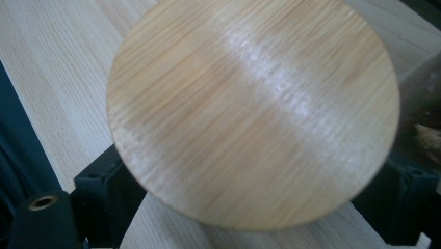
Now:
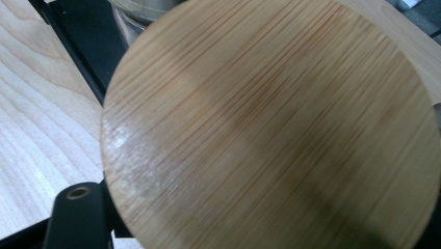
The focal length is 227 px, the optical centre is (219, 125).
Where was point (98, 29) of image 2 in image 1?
out of view
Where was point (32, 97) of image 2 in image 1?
out of view
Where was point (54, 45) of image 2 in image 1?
out of view
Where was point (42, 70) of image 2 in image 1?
out of view
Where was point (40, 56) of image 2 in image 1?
out of view
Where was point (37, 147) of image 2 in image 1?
out of view
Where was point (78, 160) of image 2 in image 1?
out of view
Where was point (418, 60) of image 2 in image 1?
out of view
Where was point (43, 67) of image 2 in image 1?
out of view
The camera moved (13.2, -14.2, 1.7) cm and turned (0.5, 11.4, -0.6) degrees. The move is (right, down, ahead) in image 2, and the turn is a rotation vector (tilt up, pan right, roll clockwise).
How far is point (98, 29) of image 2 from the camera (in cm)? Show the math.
Same point in image 1: out of view, so can't triangulate
Depth ≈ 19.6 cm
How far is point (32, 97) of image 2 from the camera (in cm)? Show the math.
Same point in image 1: out of view, so can't triangulate
Depth ≈ 18.1 cm
